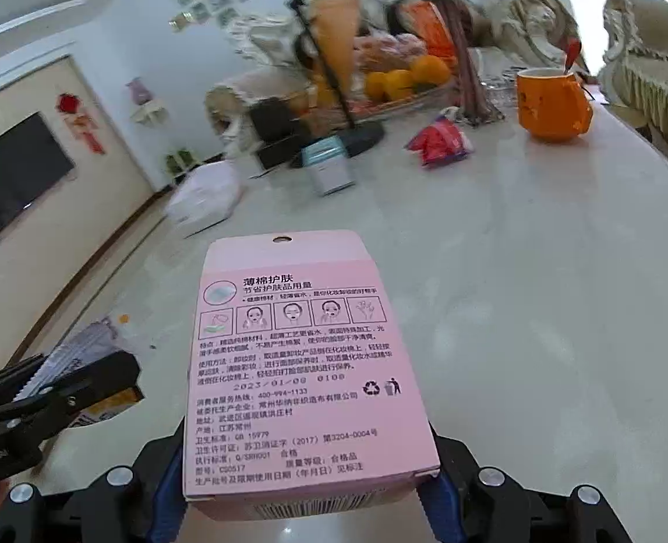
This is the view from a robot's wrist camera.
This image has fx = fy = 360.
How much distance separates the camera from the glossy cream marble table @ (562, 305) in mm? Use a full sentence.
From the lens, the glossy cream marble table @ (562, 305) is about 185mm away.

Measure the flat cardboard box @ (300, 375) to the glossy cream marble table @ (562, 305), straight line. I need it in mm. Use a full sentence.
The real-world distance between the flat cardboard box @ (300, 375) and the glossy cream marble table @ (562, 305) is approximately 177mm.

Between the bright orange mug @ (553, 105) and the flat cardboard box @ (300, 375), which is further from where the shot was taken? Use a full sentence.
Of the pair the flat cardboard box @ (300, 375) and the bright orange mug @ (553, 105), the one farther out is the bright orange mug.

Distance of the red packet @ (439, 142) from camera < 700mm?
Yes.

Distance, the red packet @ (439, 142) to the bright orange mug @ (553, 105) in mm? Use a full sentence.
The vector from the red packet @ (439, 142) to the bright orange mug @ (553, 105) has a length of 152mm.

How far does the point at (32, 299) lie from the point of view of this shot in mm? Use a full sentence.
Measured from the camera, the point at (32, 299) is 2052mm away.

Looking at this photo, what's the depth of the point at (127, 501) in mm? Use a full sentence.
The distance between the camera and the point at (127, 501) comes out to 56mm.

Compared with the point at (199, 76), is the point at (322, 256) farther from the camera?
No.

